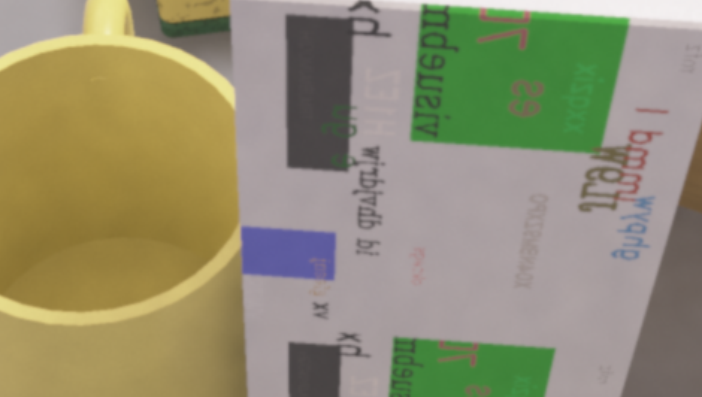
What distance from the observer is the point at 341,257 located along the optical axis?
0.33m

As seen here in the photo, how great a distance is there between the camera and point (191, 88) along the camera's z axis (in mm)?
426

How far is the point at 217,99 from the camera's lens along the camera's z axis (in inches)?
16.56

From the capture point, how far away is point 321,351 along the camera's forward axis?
0.36 meters

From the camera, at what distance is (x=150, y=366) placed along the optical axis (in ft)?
1.32

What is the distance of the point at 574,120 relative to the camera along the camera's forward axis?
0.29 meters

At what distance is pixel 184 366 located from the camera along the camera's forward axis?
0.41 meters

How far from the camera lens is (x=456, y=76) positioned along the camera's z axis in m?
0.28
